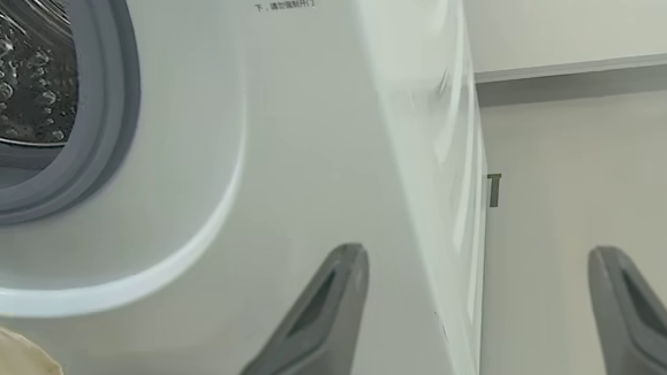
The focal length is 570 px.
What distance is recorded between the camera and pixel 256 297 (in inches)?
15.74

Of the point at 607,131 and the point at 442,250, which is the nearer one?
the point at 442,250

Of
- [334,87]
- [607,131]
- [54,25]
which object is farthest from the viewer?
[607,131]

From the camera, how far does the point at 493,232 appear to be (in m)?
0.706

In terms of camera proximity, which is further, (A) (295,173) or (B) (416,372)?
(B) (416,372)

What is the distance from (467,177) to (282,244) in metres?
0.249

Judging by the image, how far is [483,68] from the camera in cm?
86.7

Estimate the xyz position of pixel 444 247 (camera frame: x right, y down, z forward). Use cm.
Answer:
(7.9, 4.4, 40.8)

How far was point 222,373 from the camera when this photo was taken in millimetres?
467

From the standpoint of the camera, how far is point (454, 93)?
0.511 metres

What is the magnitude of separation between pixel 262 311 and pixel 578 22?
2.141 ft

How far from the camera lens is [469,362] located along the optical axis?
472 millimetres

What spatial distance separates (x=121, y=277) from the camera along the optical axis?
43.4cm

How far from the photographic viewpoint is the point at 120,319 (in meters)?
0.445

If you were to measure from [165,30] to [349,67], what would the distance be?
9.7 cm

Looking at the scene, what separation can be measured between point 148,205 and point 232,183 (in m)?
0.073

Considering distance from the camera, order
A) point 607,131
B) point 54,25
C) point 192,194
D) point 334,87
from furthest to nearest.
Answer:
point 607,131
point 54,25
point 192,194
point 334,87

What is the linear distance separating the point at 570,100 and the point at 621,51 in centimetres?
12.7

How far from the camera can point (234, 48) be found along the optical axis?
0.956 ft

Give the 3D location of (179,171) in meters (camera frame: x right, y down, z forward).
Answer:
(-0.089, -0.009, 0.364)

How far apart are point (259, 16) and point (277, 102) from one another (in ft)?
0.147

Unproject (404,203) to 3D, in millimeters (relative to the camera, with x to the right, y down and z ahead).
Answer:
(41, 9, 327)

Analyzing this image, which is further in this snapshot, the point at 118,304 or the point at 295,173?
the point at 118,304
